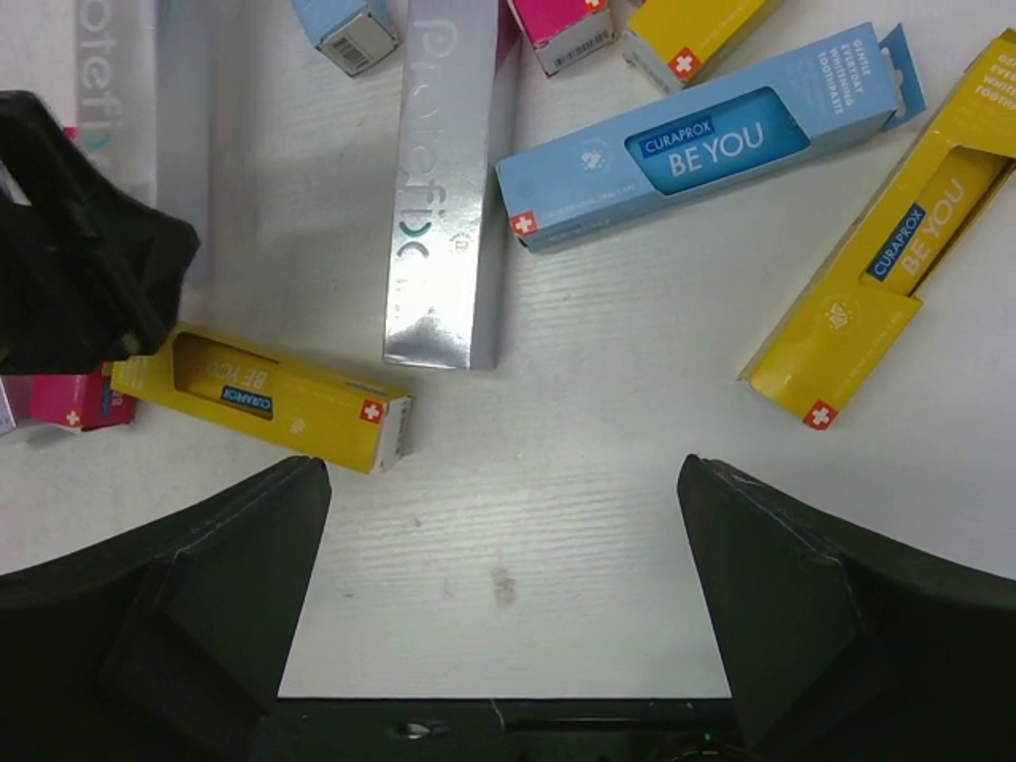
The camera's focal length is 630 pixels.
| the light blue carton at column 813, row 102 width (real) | 4 cm |
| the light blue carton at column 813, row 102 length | 17 cm |
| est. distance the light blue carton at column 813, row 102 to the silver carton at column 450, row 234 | 16 cm |
